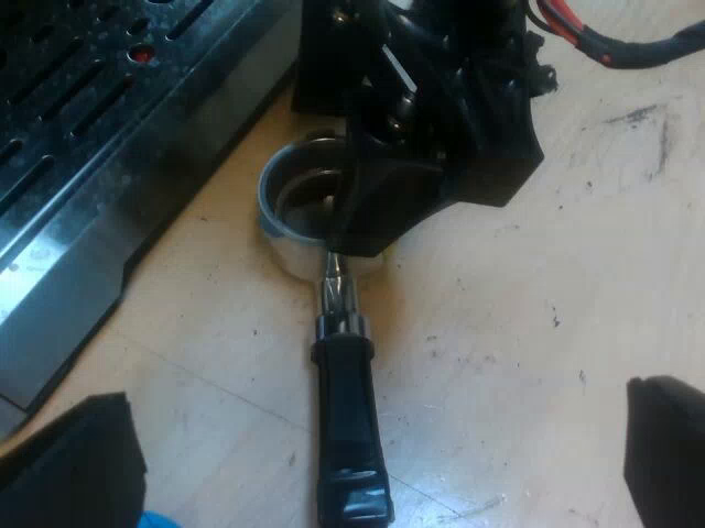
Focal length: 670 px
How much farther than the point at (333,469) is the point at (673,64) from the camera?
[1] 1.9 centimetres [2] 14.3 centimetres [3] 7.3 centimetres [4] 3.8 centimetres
[2]
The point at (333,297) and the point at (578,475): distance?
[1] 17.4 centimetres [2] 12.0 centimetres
[2]
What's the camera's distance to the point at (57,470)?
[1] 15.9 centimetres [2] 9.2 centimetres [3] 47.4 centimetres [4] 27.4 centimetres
[2]
